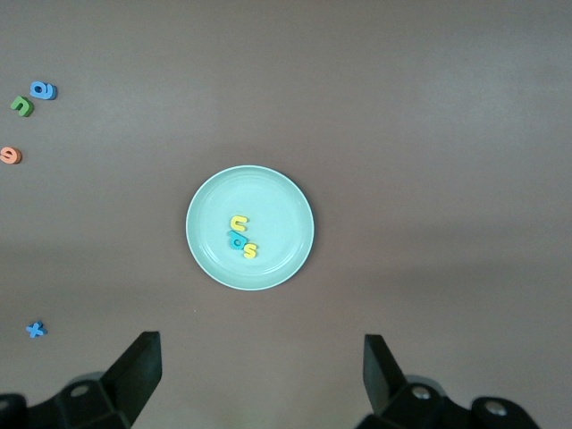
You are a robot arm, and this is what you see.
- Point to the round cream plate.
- Not found.
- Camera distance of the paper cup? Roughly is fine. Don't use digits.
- Can't see any paper cup.
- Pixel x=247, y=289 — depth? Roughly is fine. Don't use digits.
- Fifty-six centimetres.
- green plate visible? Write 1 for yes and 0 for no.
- 1
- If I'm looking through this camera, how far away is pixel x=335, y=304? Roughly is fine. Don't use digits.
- Fifty-eight centimetres.
